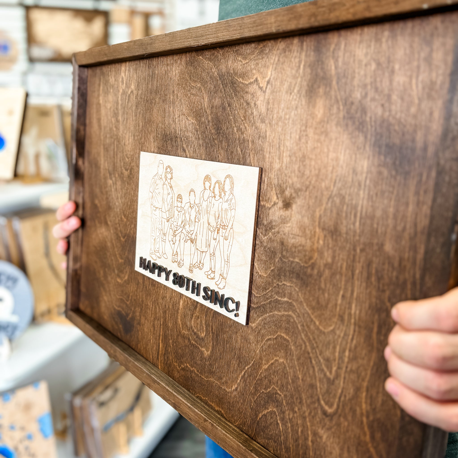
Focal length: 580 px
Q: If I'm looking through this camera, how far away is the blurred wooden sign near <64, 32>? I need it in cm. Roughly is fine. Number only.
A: 232
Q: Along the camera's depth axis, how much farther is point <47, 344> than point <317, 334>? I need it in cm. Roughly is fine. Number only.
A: 98
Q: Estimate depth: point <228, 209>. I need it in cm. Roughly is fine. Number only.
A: 84
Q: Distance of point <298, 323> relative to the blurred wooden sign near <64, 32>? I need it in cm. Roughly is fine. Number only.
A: 194
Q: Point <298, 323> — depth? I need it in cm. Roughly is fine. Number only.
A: 78
